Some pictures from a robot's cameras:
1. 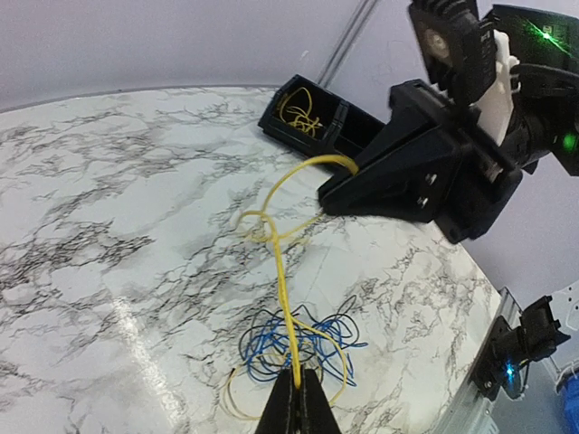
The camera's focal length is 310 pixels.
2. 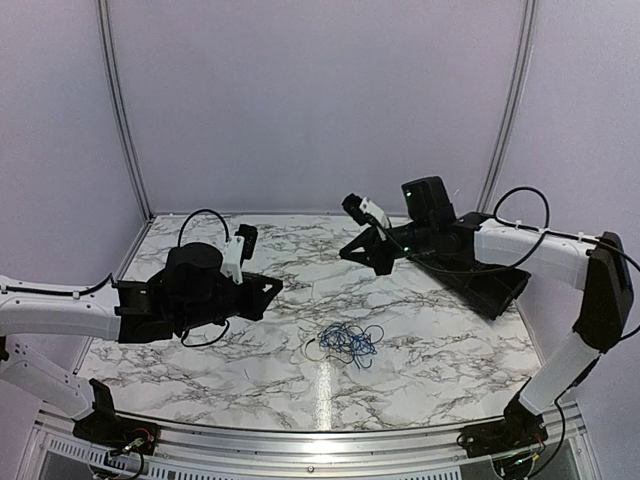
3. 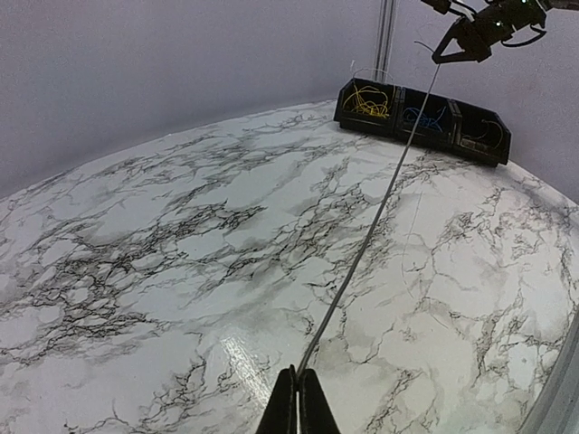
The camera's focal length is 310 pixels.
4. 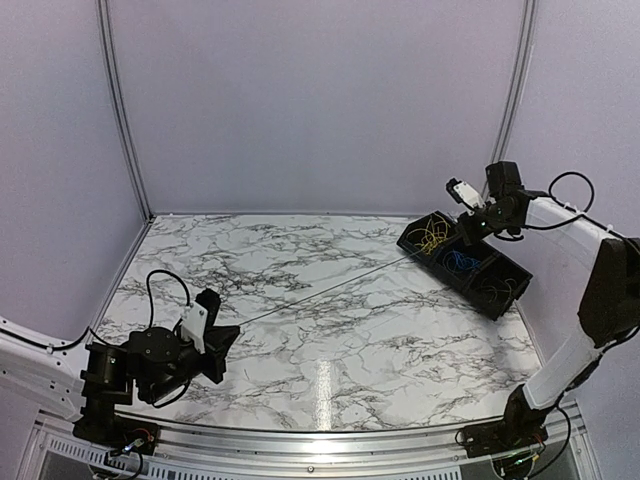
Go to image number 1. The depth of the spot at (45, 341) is 20.1cm.
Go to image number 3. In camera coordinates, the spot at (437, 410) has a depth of 20.4cm.
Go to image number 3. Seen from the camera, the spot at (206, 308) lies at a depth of 27.9cm.
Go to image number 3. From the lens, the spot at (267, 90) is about 68.5cm away.
